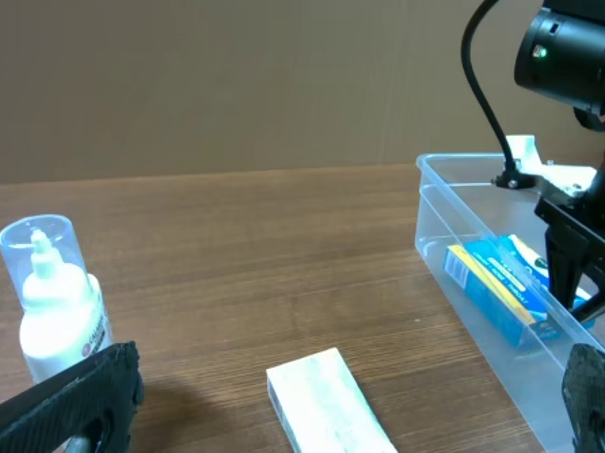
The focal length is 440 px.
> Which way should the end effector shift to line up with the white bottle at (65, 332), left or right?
Left.
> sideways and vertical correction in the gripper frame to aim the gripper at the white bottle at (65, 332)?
Left 13.7cm and down 7.2cm.
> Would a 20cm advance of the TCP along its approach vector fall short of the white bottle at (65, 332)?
No.
